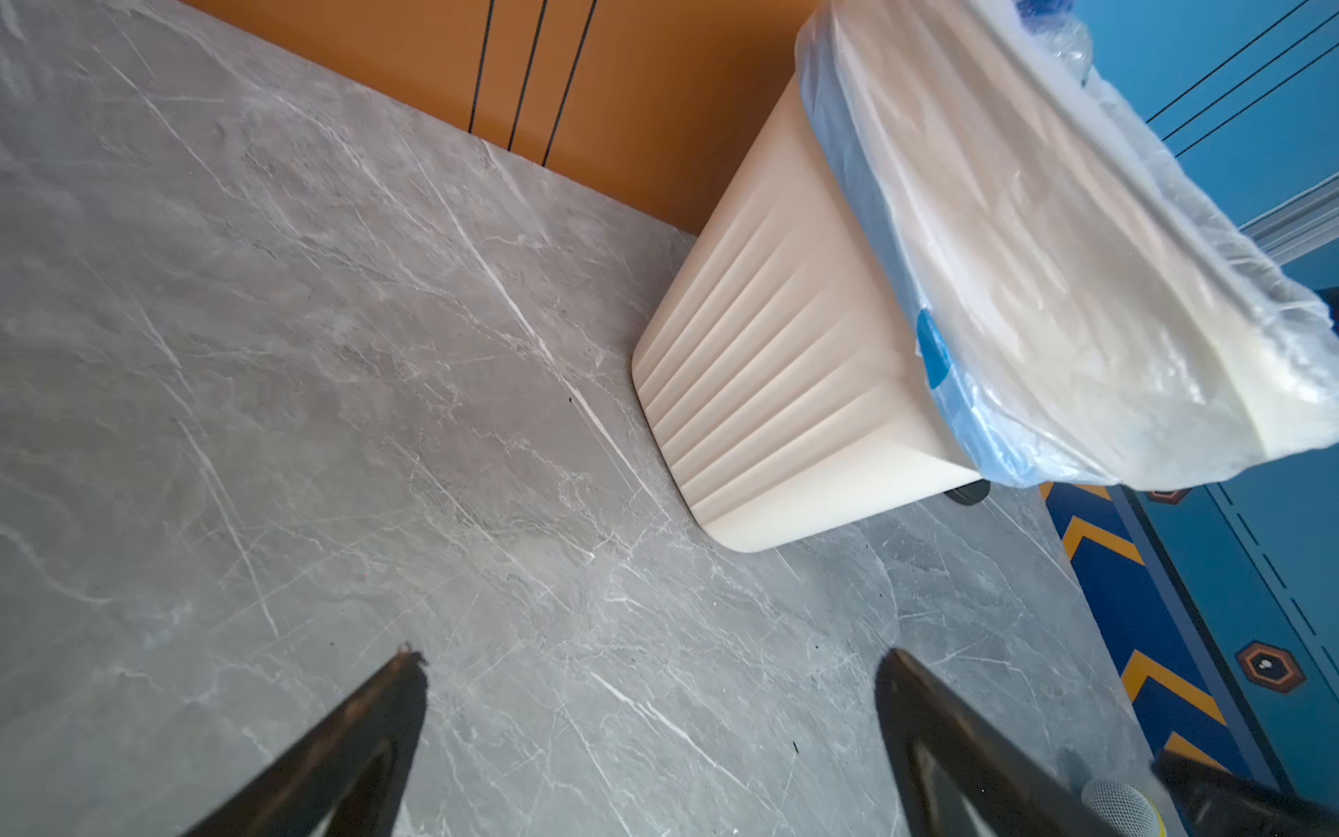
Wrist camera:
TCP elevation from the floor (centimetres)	20.9
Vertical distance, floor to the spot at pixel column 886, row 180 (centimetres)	24.7
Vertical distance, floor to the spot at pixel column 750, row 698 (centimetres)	0.0
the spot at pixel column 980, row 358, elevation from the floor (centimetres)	23.8
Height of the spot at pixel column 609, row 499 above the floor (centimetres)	0.0
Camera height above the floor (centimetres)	30.5
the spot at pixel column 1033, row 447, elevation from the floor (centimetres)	23.0
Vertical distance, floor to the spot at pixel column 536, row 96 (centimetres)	4.9
